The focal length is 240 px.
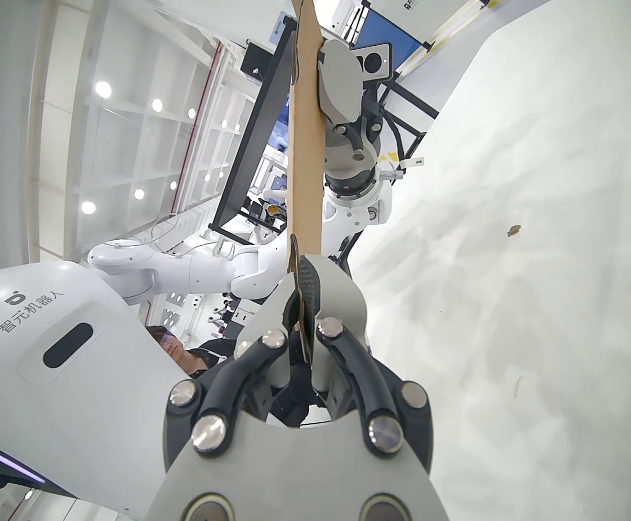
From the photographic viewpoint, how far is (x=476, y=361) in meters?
0.215

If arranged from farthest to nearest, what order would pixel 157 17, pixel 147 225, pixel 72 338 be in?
pixel 147 225 > pixel 157 17 > pixel 72 338

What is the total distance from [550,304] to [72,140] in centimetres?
447.8

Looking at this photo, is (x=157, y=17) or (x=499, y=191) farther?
(x=157, y=17)

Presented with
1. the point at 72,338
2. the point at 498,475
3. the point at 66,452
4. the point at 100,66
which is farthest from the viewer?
the point at 100,66

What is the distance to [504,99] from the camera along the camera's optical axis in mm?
324

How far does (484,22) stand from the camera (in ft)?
6.083

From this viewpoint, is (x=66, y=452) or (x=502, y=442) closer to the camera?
(x=502, y=442)

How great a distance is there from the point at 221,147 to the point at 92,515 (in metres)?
6.565

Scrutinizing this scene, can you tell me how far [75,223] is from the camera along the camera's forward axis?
11.064ft

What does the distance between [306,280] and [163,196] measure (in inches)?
234.80

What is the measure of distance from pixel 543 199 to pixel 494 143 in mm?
148

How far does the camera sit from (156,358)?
382 millimetres

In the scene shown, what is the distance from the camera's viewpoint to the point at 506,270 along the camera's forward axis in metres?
0.225

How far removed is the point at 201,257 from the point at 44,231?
421.6 cm

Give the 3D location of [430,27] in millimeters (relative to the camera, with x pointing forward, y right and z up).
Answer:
(2718, 1596, 3022)

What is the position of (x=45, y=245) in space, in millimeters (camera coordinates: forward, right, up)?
(3104, -3598, 257)

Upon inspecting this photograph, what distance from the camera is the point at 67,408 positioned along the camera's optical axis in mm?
260

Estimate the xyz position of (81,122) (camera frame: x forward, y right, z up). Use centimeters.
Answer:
(285.5, -290.6, 184.2)

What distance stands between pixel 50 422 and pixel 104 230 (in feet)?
16.308

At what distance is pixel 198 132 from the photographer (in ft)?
15.650

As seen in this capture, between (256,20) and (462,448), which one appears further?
(256,20)

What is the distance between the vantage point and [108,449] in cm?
28.1
